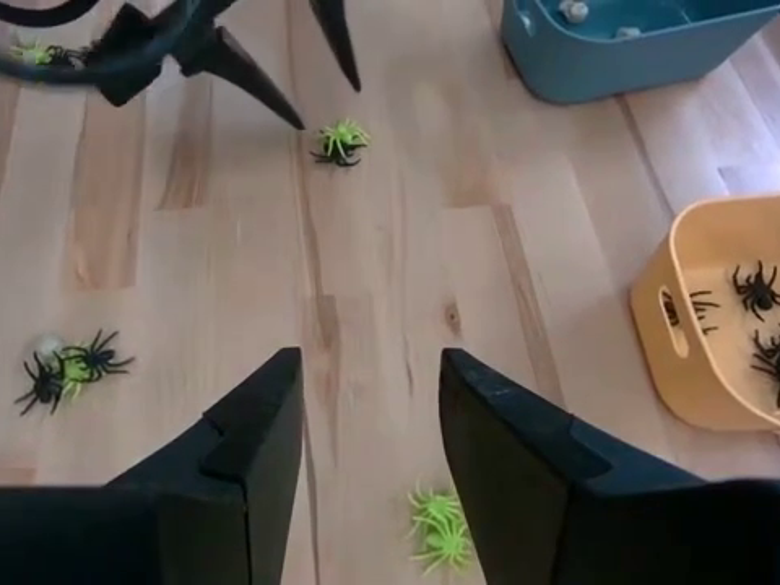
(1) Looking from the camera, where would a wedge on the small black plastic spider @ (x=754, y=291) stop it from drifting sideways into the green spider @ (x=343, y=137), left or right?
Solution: left
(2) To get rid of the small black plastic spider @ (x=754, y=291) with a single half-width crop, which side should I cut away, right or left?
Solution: right
